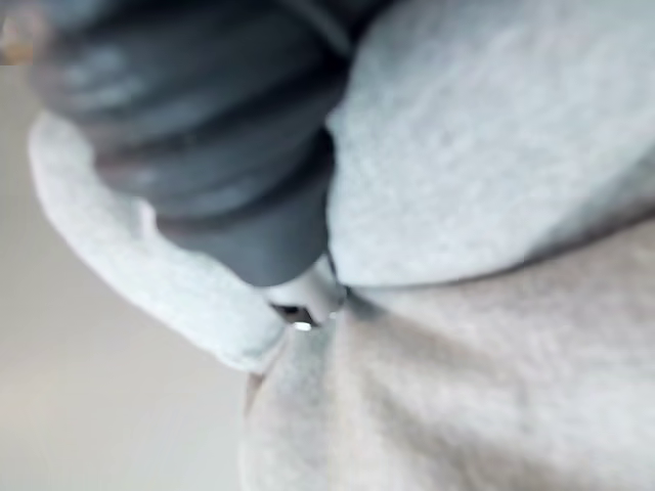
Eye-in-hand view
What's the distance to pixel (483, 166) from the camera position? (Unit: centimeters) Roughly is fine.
7
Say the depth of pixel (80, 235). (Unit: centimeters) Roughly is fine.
9
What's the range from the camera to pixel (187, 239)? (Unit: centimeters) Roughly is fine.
7
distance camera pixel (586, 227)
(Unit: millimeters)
67
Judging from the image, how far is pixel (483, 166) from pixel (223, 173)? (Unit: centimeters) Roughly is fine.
5
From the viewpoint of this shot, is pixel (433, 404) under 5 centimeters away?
nope
